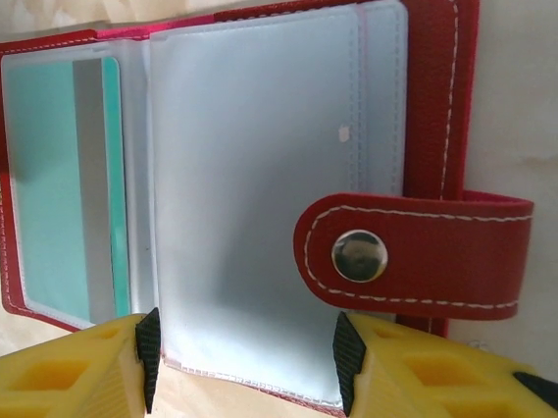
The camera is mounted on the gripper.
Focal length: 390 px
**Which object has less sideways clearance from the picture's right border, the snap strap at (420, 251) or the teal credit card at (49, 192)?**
the snap strap

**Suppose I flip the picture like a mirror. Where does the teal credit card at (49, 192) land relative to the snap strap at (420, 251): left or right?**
right

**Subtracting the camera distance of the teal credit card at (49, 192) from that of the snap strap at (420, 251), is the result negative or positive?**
negative

